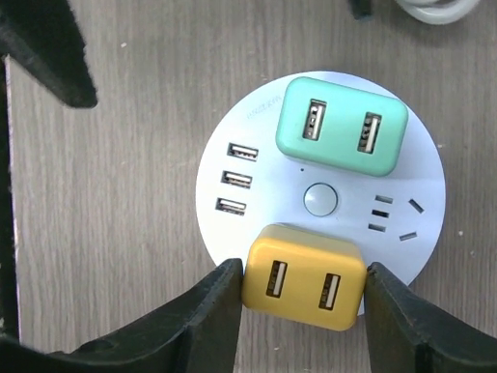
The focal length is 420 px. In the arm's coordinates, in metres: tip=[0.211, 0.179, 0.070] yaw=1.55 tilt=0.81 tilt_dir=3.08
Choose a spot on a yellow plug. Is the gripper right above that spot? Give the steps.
Yellow plug: at (304, 277)
Where the gripper would land: (300, 270)
Offset right in the picture ≈ 0.001 m
Offset up in the picture ≈ 0.000 m
Picture right, in the arm's axes = (cos(yaw), sin(yaw)) = (cos(1.55), sin(1.55)) = (0.021, 1.000)
Picture up, in the arm's axes = (-sin(yaw), cos(yaw)) = (-1.000, 0.021)
Move = offset right × picture right + offset up × picture up = 0.001 × (0.021, 1.000) + 0.000 × (-1.000, 0.021) = (0.000, 0.001) m
Goal = tip + move = (0.211, 0.179) + (0.000, 0.001) = (0.211, 0.180) m
Length of the move = √(0.000² + 0.001²) = 0.001 m
Lined up (within 0.02 m)? 0.001 < 0.02, so yes
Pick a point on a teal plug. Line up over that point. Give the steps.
Teal plug: at (341, 125)
Where the gripper would land: (300, 270)
Offset right in the picture ≈ 0.012 m
Offset up in the picture ≈ 0.049 m
Picture right, in the arm's axes = (cos(yaw), sin(yaw)) = (cos(1.55), sin(1.55)) = (0.021, 1.000)
Picture up, in the arm's axes = (-sin(yaw), cos(yaw)) = (-1.000, 0.021)
Move = offset right × picture right + offset up × picture up = 0.012 × (0.021, 1.000) + 0.049 × (-1.000, 0.021) = (-0.049, 0.013) m
Goal = tip + move = (0.211, 0.179) + (-0.049, 0.013) = (0.162, 0.192) m
Length of the move = √((-0.049)² + 0.013²) = 0.051 m
Lined up to begin with (within 0.02 m)? 0.051 ≥ 0.02, so no
